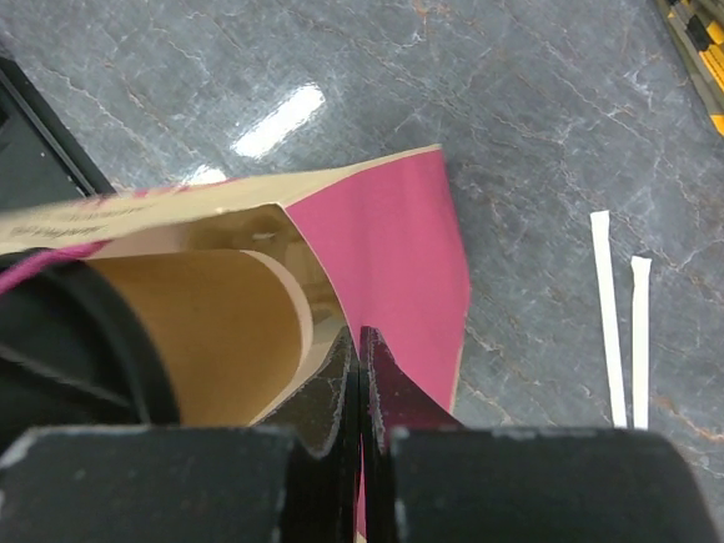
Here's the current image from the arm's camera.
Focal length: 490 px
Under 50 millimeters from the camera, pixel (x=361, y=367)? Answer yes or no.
No.
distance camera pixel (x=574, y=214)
Approx. 402 millimeters.
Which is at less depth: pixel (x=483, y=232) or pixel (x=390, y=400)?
Pixel (x=390, y=400).
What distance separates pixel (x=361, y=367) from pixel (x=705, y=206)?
Approx. 408 millimeters.
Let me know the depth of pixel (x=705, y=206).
Approx. 393 millimeters.
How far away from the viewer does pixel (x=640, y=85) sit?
Approx. 384 millimeters.
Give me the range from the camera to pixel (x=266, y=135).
Approx. 410 millimeters.
